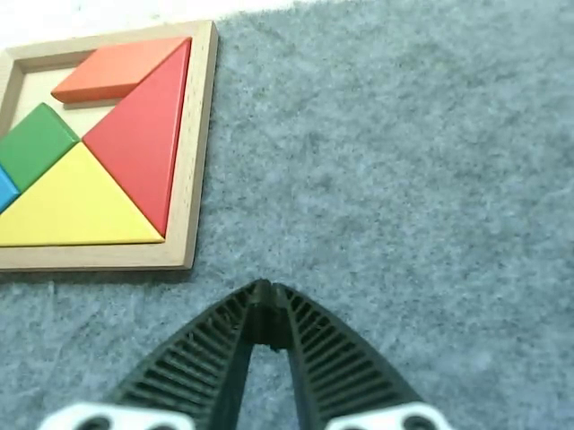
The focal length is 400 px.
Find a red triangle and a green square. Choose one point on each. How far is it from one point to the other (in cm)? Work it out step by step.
Red triangle: pixel (134, 141), depth ≈ 17.9 cm
Green square: pixel (32, 147), depth ≈ 18.9 cm
Gap in the image plane ≈ 5.2 cm
Depth gap = 18.9 - 17.9 = 1.0 cm
Distance = √(gap in the image plane² + depth gap²) = √(5.2² + 1.0²) = 5.3 cm
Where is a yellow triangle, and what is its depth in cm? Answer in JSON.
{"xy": [74, 206], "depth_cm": 17.5}
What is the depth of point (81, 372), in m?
0.161
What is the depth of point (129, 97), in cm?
18.7
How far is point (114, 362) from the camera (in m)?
0.160
